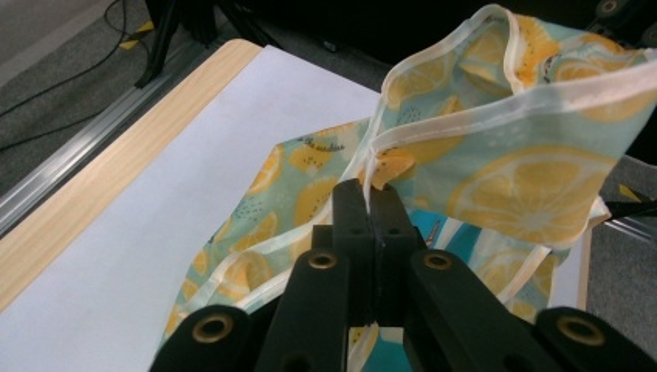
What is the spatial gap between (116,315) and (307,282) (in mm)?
326

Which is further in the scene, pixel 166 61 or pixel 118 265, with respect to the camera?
pixel 166 61

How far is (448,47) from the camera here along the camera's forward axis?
0.468 ft

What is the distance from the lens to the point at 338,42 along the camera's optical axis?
1382 millimetres

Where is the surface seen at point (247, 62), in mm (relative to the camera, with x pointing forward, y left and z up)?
(500, 120, 183)

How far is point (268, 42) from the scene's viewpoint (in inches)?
54.94

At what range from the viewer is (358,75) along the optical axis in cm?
139.5

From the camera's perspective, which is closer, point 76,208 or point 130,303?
point 130,303

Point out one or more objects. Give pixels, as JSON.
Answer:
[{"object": "bag", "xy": [496, 146]}]

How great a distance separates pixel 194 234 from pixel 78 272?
111 mm

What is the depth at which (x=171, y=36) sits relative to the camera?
4.030 ft

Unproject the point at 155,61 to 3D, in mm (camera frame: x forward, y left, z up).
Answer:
(1229, 634, 458)

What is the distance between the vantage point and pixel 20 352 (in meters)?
0.286

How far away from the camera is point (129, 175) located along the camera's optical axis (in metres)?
0.386

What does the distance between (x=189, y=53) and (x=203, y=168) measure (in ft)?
3.792

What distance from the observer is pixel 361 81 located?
4.522 ft

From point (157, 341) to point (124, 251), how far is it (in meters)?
0.096

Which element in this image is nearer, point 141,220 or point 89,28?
point 141,220
